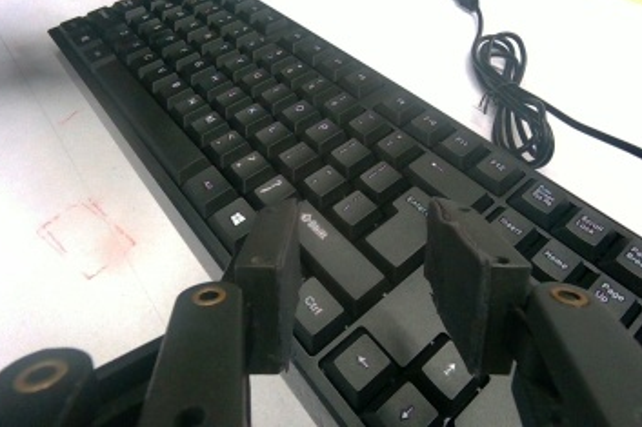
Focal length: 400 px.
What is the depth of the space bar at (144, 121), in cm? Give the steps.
Real size ≈ 1.6 cm
Edges: (135, 129), (161, 109)
Size in pixels = sqrt((161 - 135)^2 + (129 - 109)^2) = 33 px
Distance from the camera = focal length * real size / size in pixels = 400 * 1.6 / 33 = 19.4 cm
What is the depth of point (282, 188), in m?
0.17
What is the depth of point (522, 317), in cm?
7.0
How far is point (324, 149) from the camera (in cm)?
17.9
